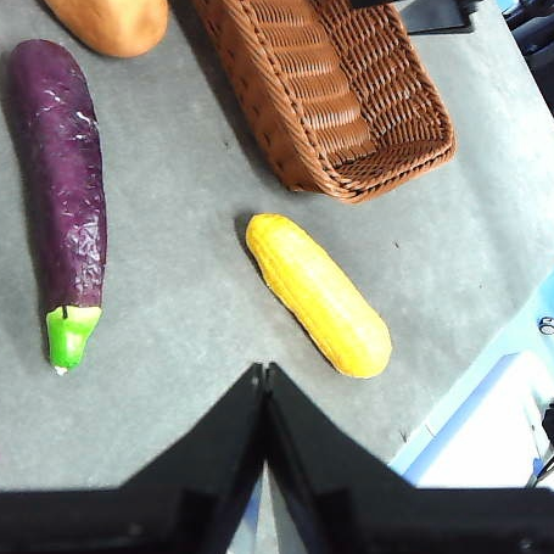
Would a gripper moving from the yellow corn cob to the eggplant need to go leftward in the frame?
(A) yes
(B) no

A

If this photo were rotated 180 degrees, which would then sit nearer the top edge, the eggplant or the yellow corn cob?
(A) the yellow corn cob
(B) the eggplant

A

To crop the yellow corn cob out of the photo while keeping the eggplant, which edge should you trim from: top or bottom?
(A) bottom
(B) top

A

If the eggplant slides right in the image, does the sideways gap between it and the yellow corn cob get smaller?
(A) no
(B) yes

B

